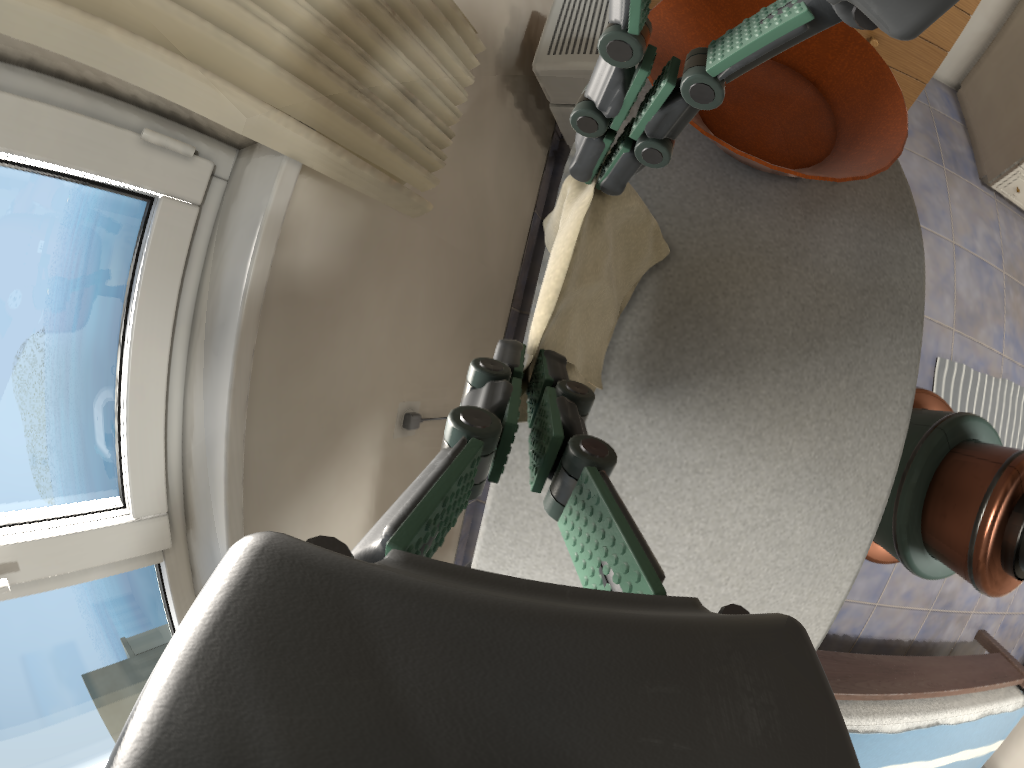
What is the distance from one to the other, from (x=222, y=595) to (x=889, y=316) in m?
0.420

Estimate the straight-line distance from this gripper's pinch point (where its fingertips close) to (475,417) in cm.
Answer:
6.2

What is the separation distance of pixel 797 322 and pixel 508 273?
37.67 inches

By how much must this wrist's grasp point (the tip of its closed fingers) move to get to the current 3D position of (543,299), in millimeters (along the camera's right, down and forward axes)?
(9, -40, 8)

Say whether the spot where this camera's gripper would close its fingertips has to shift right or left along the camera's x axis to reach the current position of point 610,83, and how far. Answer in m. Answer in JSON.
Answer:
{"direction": "right", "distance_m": 0.030}

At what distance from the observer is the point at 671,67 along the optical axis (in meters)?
0.102

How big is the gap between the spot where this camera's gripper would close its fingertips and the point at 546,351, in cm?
2.0

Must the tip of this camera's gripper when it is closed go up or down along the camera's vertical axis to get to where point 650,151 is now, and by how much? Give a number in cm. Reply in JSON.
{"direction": "up", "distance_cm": 9.5}

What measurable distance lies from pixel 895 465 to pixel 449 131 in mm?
714

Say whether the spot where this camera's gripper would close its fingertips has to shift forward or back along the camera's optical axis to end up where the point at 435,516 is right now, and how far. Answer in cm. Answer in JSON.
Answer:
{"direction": "back", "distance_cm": 9.1}

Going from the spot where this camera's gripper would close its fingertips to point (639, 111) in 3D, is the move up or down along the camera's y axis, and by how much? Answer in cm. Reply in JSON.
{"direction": "up", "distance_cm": 11.2}

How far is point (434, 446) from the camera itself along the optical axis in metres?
0.988

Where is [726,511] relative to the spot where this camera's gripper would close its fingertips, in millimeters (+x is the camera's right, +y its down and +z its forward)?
(174, 106, 113)

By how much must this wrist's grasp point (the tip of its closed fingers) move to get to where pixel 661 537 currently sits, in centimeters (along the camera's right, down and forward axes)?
(12.2, 13.1, 13.3)

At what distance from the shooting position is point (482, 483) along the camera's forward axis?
0.116m

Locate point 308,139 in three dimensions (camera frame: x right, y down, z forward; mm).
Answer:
(-221, -266, 330)

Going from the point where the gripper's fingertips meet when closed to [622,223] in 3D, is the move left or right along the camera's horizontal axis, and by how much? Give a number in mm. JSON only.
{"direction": "right", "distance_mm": 61}

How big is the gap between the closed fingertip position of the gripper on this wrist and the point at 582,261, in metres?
0.069

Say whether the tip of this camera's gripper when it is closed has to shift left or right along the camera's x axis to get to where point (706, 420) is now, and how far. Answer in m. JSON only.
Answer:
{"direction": "right", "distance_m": 0.152}

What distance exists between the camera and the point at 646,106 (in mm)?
119
